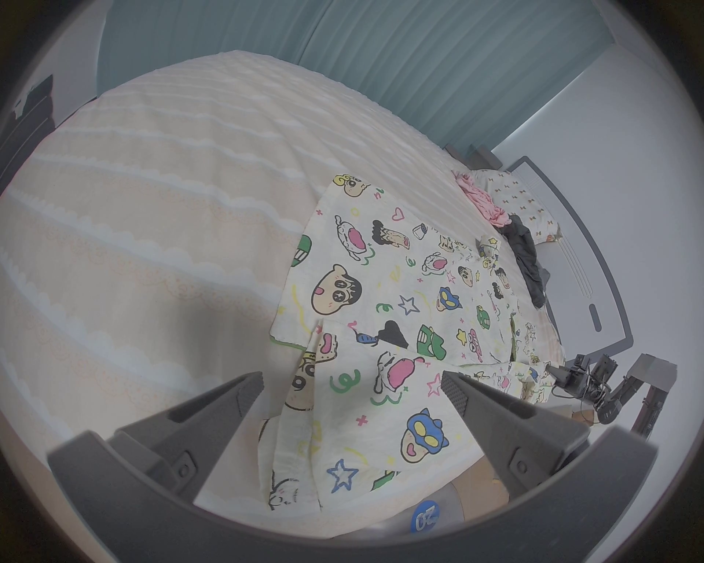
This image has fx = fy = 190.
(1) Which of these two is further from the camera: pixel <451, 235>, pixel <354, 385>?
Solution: pixel <451, 235>
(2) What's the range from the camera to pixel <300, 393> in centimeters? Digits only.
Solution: 11.1
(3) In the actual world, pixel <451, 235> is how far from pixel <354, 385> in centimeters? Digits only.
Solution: 36.9
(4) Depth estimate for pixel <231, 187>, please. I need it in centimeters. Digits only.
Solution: 16.1
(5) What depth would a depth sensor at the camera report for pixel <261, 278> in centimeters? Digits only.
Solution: 14.1
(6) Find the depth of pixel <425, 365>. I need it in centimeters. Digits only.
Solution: 16.3
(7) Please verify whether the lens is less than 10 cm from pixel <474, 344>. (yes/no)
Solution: No
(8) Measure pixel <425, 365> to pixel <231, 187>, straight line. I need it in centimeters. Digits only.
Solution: 25.7
